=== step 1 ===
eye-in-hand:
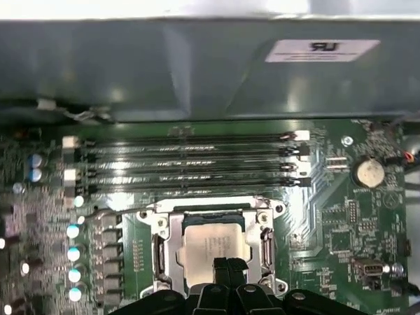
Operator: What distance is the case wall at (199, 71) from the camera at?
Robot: Approximately 3.9 inches
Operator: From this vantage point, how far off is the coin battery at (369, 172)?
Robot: Approximately 7.6 inches
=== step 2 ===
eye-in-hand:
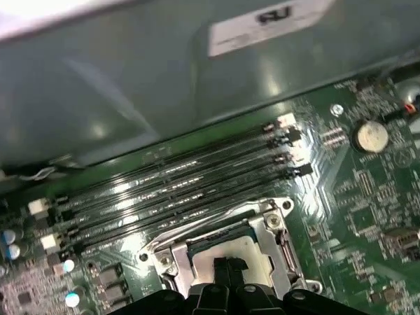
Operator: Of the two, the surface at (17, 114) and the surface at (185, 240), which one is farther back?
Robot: The surface at (185, 240)
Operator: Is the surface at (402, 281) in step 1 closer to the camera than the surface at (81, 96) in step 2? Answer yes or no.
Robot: No
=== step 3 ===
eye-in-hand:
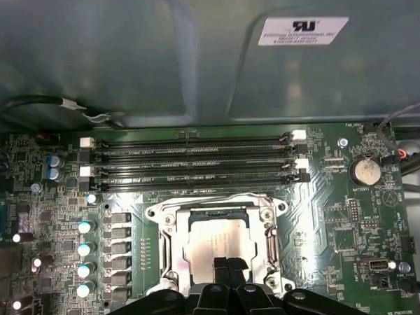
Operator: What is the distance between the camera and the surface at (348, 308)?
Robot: Approximately 3.8 inches
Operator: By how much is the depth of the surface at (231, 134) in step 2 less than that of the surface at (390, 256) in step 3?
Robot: 1.0 inches
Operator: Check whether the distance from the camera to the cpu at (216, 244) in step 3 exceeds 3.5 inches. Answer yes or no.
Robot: Yes
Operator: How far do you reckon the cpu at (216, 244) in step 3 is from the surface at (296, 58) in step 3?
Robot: Approximately 5.0 inches
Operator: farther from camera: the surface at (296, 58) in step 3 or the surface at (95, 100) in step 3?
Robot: The surface at (95, 100) in step 3
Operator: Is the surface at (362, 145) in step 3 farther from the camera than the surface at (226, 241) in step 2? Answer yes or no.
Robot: Yes
